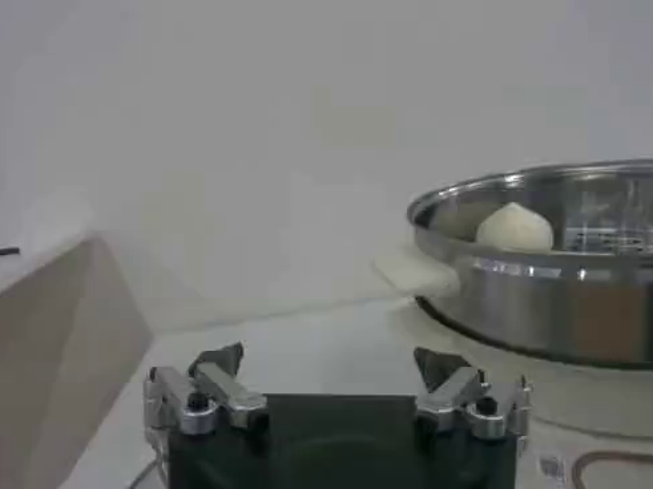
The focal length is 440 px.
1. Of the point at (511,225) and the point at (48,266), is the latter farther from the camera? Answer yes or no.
Yes
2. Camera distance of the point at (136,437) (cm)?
50.4 cm or so.
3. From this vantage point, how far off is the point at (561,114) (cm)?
Somewhere near 67.1 cm.
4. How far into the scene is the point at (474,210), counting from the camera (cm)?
Looks like 47.9 cm.
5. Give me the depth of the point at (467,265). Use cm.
Maybe 31.4 cm.
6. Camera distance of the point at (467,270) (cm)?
Estimated at 31.5 cm.
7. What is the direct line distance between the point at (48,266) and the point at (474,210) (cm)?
Approximately 66.6 cm.
